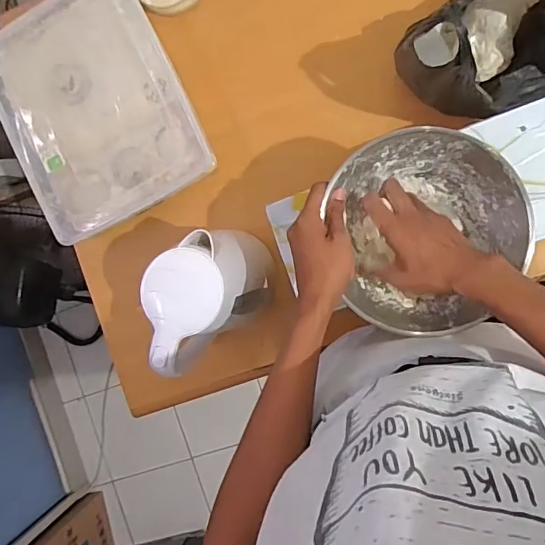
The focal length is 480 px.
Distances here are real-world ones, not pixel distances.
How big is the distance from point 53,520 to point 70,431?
252mm

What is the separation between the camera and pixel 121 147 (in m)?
0.748

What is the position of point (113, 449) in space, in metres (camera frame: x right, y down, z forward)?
(-0.539, 0.599, 1.714)

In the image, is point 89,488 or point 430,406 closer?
point 430,406

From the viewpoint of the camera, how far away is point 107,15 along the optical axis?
71.7 centimetres

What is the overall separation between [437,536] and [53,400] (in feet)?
5.183

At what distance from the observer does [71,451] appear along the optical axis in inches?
64.25

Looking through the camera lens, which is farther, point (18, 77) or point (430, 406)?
point (18, 77)

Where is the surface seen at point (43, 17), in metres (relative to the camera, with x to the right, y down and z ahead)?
(-0.345, -0.386, 0.720)

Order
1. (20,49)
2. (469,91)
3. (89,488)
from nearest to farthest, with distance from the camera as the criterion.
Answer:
(469,91) < (20,49) < (89,488)

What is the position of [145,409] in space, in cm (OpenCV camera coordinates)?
(-21.4, 23.1, 84.9)

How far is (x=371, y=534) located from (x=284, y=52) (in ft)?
2.346

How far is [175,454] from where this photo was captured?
1.776m

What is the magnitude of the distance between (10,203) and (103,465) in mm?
909

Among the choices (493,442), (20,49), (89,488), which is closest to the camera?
(493,442)

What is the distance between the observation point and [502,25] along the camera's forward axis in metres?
0.607

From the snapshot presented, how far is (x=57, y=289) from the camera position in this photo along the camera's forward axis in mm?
1374

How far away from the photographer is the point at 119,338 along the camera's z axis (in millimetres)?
816

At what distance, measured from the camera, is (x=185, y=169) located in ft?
2.393

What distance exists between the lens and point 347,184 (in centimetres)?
54.8

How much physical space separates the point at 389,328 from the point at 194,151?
0.394m

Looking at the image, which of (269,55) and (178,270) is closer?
(178,270)

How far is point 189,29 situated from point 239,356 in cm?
55.8
